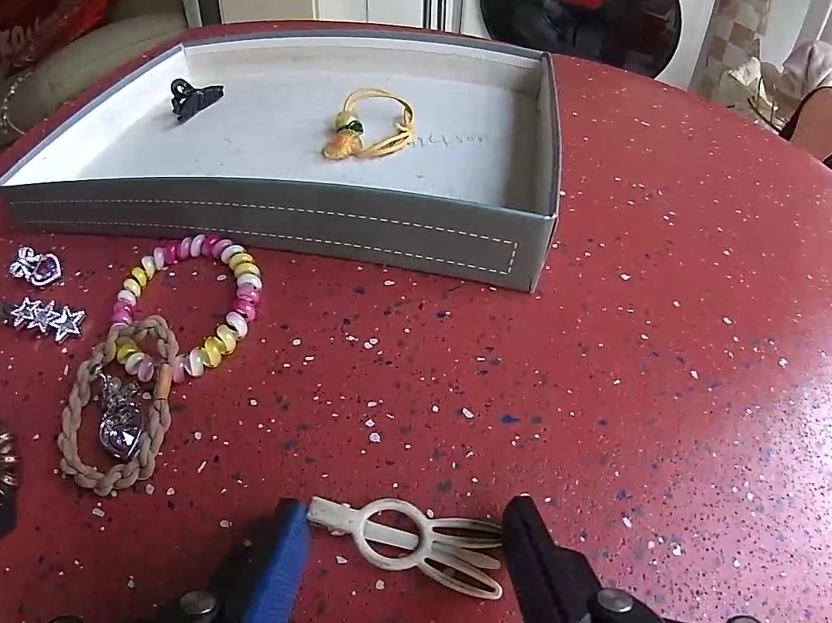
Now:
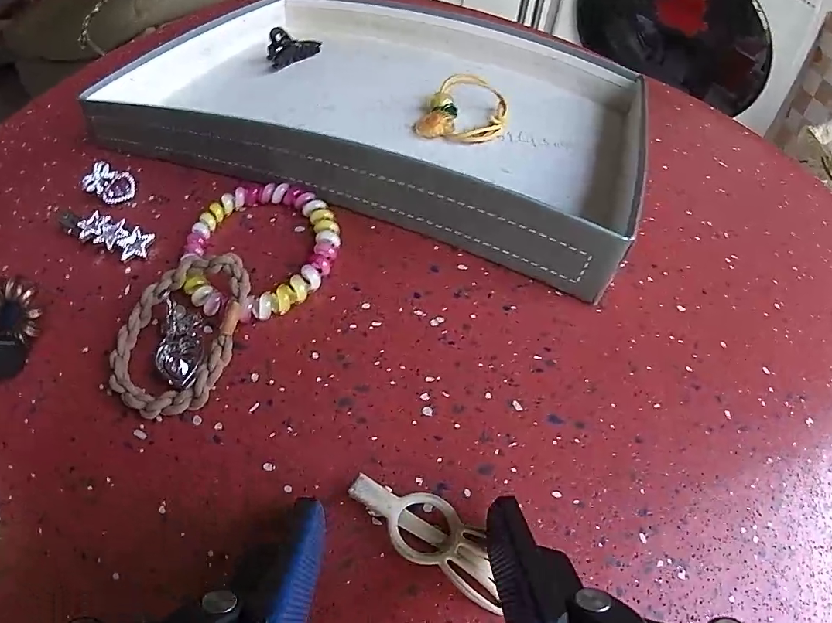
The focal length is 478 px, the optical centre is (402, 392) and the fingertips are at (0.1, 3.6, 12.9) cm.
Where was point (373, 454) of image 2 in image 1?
[327, 492]
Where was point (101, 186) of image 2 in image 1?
[29, 271]
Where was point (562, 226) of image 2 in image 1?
[482, 219]
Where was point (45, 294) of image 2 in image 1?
out of view
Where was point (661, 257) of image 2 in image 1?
[595, 229]
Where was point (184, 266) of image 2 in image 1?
[112, 337]
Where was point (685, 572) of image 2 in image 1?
[680, 547]
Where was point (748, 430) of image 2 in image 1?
[719, 385]
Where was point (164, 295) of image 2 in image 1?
[97, 370]
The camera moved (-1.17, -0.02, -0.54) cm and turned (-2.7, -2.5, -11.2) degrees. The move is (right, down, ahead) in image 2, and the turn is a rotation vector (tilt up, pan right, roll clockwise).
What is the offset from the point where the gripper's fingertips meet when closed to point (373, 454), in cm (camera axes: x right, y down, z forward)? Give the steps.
Match in image 1: (327, 492)
Lens distortion: small
Without the rotation = (327, 492) rotated by (2.7, 2.5, 11.2) degrees = (333, 454)
Parallax in x = 333 − 373 = -40 px
Pixels from centre = 333 − 402 = -69 px
Depth = (focal length × move right − pixels from centre × move ahead) ÷ parallax = (478 × (-1.17) − (-69) × (-0.54)) ÷ (-40) = (-559.26 − 37.26) ÷ (-40) = -596.52 ÷ (-40) = 14.9 cm
Right of the camera = (x − centre x) × depth ÷ focal length = (373 − 402) × 14.9 ÷ 478 = -0.9 cm
Down from the camera = (y − centre y) × depth ÷ focal length = (454 − 392) × 14.9 ÷ 478 = 1.9 cm
From the fingertips = (right, down, depth) − fingertips = (-0.9, 1.9, 14.9) − (0.1, 3.6, 12.9) = (-1.0, -1.7, 2.0) cm
Is that point where the fingertips would close? no
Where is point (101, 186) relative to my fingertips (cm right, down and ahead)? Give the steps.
Match in image 1: (29, 271)
Lens distortion: too large to triangulate
Depth ≈ 18.3 cm
Right of the camera ≈ -14.7 cm
Down from the camera ≈ -10.0 cm
From the fingertips = (right, down, depth) − fingertips = (-14.7, -10.0, 18.3) − (0.1, 3.6, 12.9) = (-14.8, -13.6, 5.4) cm
Is that point where the fingertips would close? no
